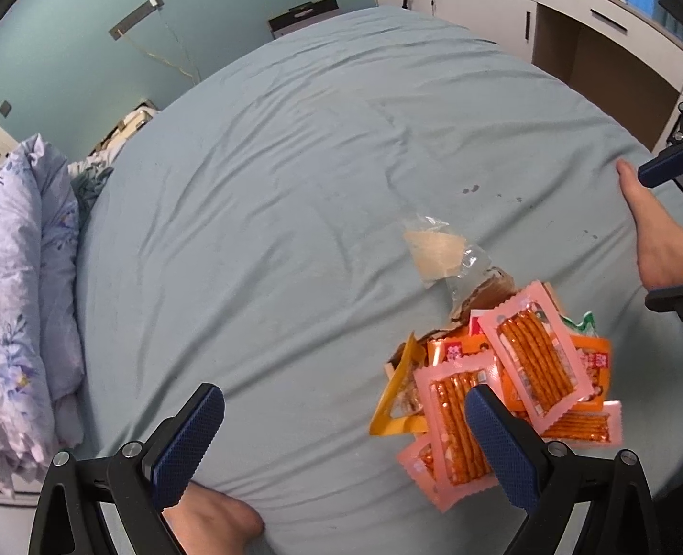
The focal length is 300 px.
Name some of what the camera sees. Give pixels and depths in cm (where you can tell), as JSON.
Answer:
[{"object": "bed", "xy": [277, 189], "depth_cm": 42.8}, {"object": "clear wrapper", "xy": [437, 251]}, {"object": "folded blanket", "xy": [14, 284]}]

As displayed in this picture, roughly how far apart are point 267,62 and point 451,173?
2.226 ft

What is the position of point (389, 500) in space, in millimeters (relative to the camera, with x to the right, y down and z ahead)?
(48, 222, 232)

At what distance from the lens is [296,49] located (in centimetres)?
66.7

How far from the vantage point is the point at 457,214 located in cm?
34.0

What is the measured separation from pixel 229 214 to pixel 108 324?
32.0 centimetres

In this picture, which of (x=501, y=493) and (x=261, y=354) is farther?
(x=261, y=354)

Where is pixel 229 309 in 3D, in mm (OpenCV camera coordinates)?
(-146, 40, 364)

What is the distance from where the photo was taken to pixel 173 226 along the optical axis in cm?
46.5

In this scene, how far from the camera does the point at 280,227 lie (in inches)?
15.57

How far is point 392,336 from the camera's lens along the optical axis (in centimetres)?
30.2

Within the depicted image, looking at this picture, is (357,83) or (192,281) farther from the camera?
(357,83)

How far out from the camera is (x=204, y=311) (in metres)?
0.373

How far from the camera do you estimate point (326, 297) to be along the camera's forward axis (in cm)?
33.7

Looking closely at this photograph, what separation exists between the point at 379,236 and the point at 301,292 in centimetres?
11.5

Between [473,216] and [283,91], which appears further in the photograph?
[283,91]

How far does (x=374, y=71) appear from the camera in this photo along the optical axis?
20.41 inches

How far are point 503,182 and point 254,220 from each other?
0.354 meters
